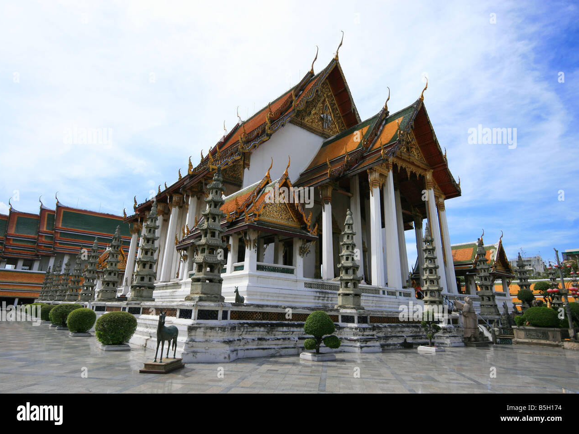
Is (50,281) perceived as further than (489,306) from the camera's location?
Yes

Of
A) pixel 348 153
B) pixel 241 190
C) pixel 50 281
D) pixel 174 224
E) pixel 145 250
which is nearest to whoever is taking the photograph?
pixel 145 250

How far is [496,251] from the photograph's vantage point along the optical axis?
26.1 meters

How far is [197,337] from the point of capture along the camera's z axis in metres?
7.05

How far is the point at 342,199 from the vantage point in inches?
807

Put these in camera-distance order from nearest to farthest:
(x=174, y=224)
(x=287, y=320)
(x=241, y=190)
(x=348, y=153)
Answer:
(x=287, y=320)
(x=241, y=190)
(x=348, y=153)
(x=174, y=224)

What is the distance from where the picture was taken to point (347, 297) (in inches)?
419

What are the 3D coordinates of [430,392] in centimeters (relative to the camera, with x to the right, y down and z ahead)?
(191, 238, 467)

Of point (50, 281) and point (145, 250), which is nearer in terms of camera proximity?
point (145, 250)

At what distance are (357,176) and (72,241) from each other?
34.9 meters

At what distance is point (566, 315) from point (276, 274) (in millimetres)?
12075

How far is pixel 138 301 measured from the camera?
36.9 feet

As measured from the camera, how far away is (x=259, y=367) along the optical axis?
6614 millimetres

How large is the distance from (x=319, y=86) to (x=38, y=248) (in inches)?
1395

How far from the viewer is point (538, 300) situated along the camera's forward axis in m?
20.0

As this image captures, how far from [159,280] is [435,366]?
55.6ft

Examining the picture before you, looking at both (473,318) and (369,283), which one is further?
(369,283)

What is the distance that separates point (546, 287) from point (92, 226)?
44336 mm

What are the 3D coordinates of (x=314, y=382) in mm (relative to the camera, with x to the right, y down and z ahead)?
(375, 2541, 5278)

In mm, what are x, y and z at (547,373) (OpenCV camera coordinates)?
(5117, 3111, 6840)

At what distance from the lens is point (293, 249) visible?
1220 cm

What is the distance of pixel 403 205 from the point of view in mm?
22505
